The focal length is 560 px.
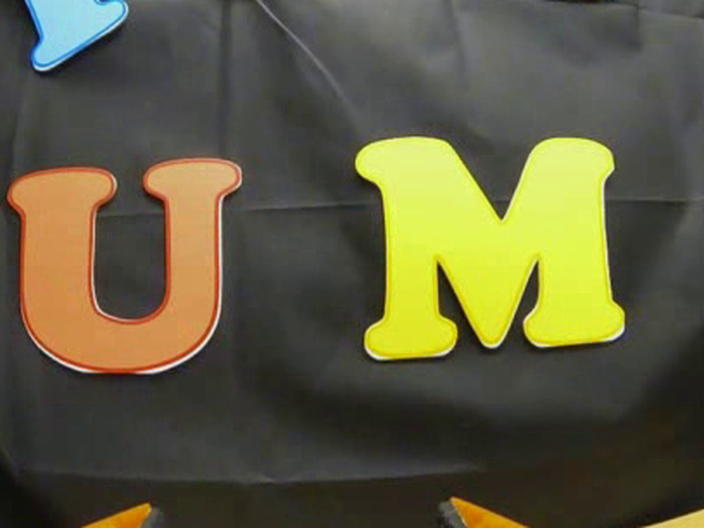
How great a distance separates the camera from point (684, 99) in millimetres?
668

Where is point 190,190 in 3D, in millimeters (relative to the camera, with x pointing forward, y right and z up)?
(652, -197, 104)

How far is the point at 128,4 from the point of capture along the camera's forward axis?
65.6cm

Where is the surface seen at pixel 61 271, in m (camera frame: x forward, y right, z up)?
(0.633, -0.368, -0.007)

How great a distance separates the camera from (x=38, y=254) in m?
0.631

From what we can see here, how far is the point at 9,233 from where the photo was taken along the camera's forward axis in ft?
2.055

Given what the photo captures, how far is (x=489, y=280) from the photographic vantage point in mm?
663

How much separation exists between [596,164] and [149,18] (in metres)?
0.645

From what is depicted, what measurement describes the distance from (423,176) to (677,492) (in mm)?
663

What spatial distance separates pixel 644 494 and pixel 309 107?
77.7 cm

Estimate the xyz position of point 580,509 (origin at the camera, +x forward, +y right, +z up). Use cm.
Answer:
(66.1, 33.1, -38.6)

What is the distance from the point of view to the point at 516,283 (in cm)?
66.5

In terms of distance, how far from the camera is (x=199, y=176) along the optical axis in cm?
65.4

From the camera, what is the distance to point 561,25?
0.693m

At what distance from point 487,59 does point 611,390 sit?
0.526 m

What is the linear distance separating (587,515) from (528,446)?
0.580 ft

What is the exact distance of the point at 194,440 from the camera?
622mm

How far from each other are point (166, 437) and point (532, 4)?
2.766 ft
